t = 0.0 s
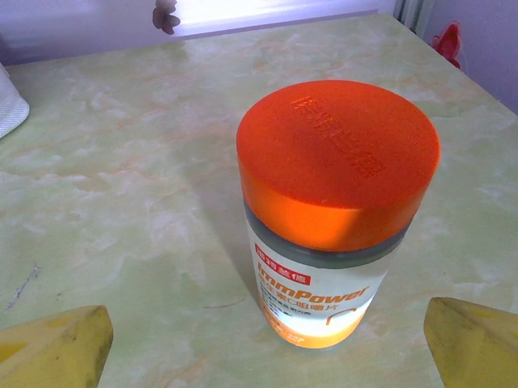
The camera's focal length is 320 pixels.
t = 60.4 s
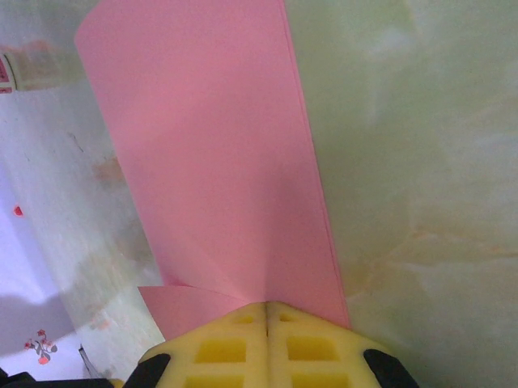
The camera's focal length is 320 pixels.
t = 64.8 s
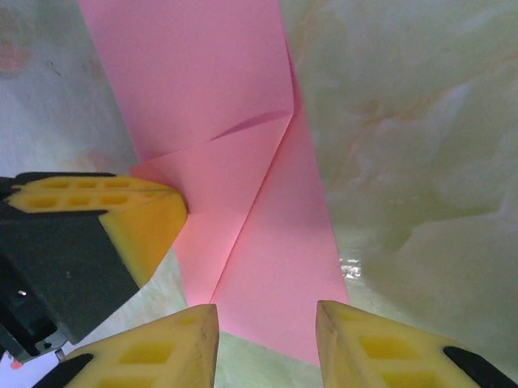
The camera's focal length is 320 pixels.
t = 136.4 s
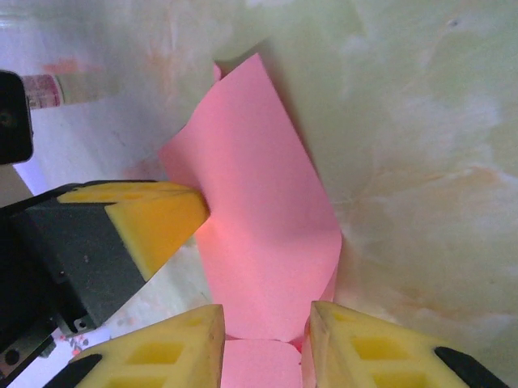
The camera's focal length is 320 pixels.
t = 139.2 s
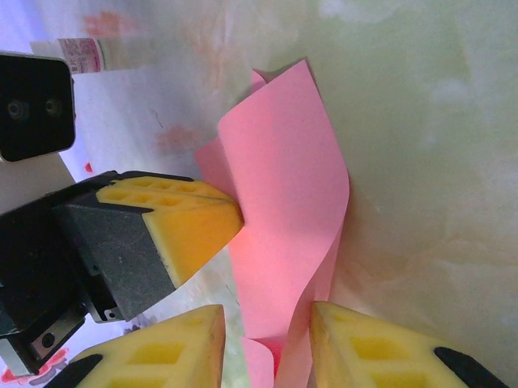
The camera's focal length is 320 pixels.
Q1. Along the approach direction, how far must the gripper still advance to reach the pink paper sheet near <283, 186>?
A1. 31mm more.

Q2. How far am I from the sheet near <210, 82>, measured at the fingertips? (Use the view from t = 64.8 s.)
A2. The sheet near <210, 82> is 81mm away.

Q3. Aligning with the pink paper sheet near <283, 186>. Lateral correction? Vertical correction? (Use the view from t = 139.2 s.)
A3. Translate 6mm to the right and 29mm up.

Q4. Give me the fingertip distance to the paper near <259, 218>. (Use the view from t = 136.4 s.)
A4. Distance is 37mm.

